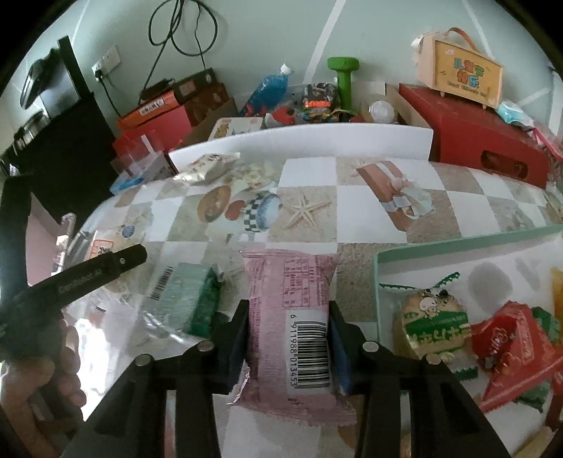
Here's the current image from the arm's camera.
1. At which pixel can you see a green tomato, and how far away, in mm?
This photo doesn't show any green tomato.
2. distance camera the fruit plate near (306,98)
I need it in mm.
This photo doesn't show any fruit plate.
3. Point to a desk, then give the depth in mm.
(352,197), 197 millimeters
